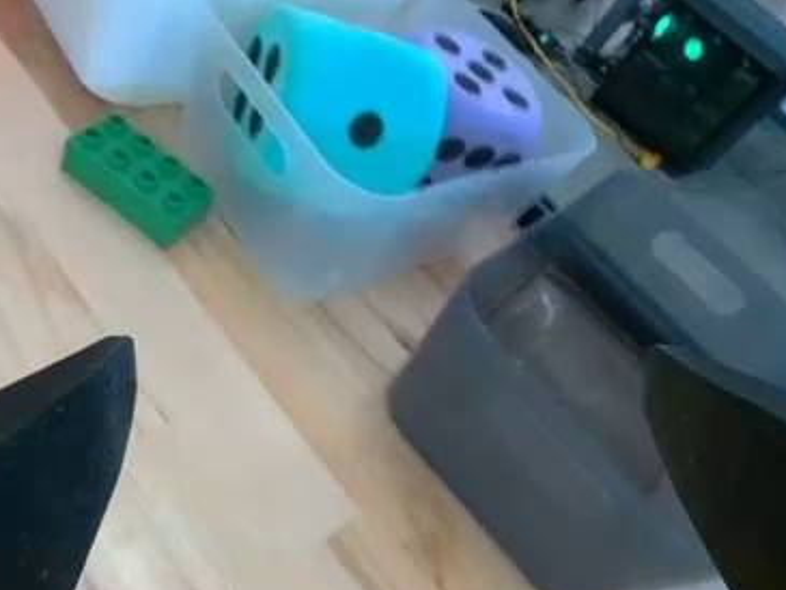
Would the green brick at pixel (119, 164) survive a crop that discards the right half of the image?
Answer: yes
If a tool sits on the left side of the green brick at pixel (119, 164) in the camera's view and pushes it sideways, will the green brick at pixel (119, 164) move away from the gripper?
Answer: no
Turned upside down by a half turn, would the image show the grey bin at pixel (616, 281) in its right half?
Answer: no
